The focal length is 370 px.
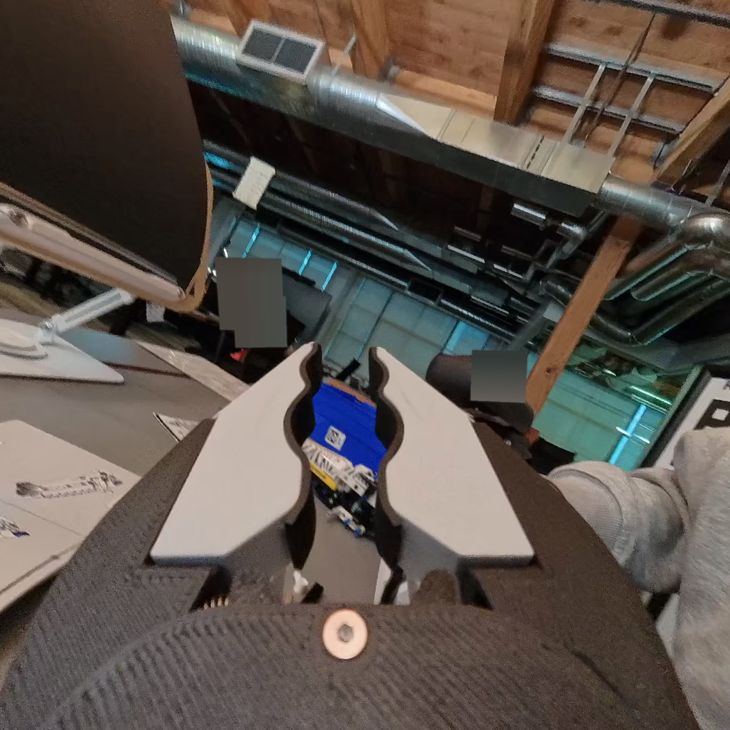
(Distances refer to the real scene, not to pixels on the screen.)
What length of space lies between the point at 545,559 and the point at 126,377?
0.569 metres

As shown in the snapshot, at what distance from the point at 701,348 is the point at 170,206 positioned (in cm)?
466.6

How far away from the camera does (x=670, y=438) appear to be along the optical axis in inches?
30.01

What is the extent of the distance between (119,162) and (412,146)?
3.054 m

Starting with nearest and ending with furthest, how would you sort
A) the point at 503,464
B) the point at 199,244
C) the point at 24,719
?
the point at 24,719, the point at 503,464, the point at 199,244

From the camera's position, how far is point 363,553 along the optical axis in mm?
361

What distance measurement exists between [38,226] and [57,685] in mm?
367

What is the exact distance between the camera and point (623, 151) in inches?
119.63

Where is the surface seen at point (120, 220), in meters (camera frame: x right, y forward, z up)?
(-0.254, 0.381, 0.147)

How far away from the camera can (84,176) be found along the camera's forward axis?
1.125 ft

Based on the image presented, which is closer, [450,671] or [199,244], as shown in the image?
[450,671]

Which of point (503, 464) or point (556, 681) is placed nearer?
point (556, 681)

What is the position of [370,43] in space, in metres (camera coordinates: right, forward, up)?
(0.032, 3.070, 2.524)

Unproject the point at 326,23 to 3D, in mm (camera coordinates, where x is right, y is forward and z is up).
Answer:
(-356, 3413, 2988)

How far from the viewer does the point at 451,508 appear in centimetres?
7.1

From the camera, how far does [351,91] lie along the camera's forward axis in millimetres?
2874

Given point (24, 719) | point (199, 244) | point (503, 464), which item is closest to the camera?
point (24, 719)

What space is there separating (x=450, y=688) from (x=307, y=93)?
365.4 centimetres

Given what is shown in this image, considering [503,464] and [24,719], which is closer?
[24,719]

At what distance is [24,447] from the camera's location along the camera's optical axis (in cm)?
24.8

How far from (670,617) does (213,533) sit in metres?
0.696

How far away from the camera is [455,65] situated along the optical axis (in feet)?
10.462

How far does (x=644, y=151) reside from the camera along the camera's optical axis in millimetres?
2999
